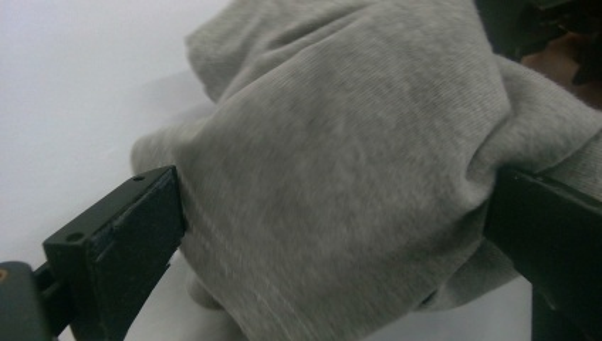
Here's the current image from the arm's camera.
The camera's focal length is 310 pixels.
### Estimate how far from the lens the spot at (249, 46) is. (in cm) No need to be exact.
14

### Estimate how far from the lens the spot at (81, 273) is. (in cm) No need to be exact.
6

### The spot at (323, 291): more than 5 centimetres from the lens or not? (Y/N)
Y

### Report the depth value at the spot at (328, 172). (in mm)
87

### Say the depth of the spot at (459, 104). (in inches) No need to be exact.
3

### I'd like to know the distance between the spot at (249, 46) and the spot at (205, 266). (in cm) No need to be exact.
9

